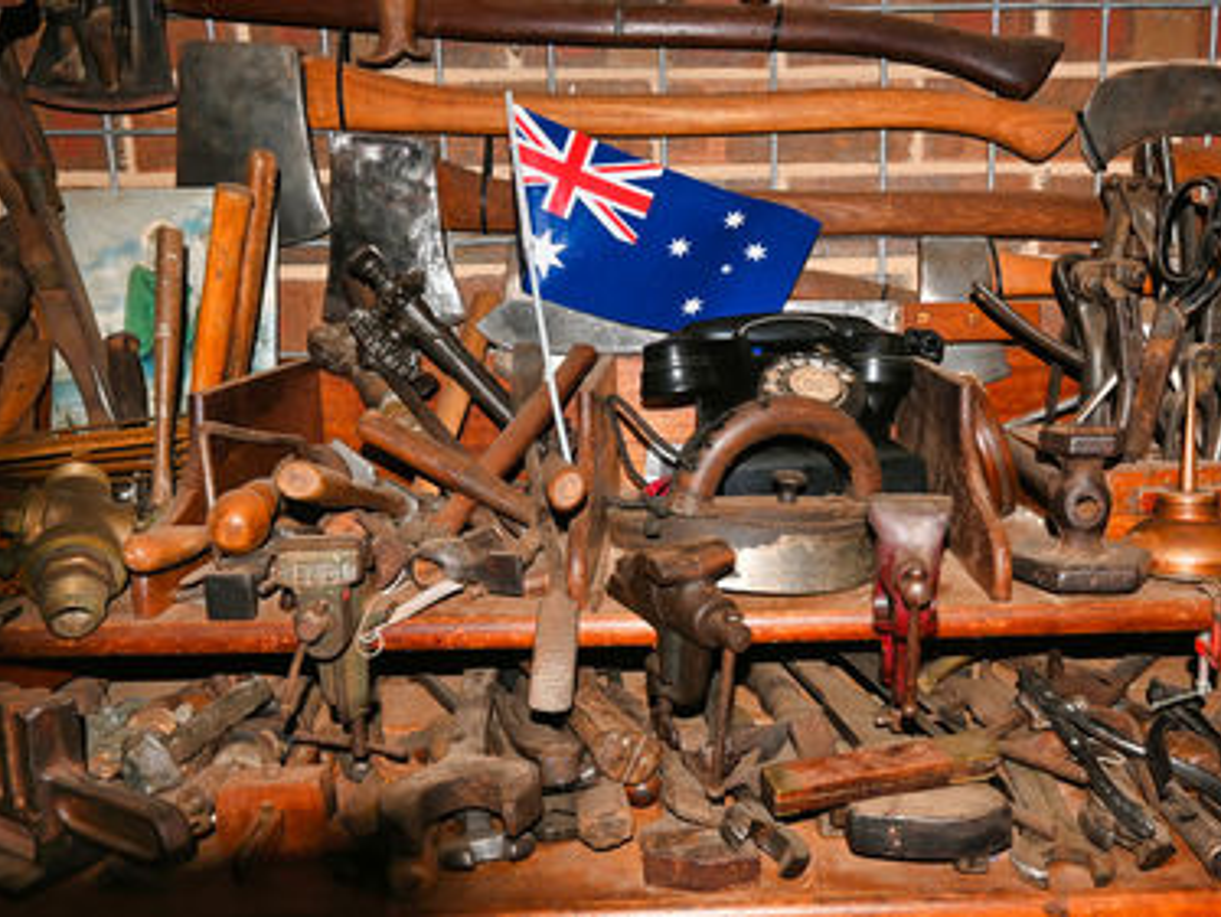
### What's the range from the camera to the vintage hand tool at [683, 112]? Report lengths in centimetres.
I'd say 132.9 cm.

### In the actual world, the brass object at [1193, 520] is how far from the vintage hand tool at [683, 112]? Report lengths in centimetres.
68.6 cm

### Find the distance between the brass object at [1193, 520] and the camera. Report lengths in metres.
The depth is 1.007 m.

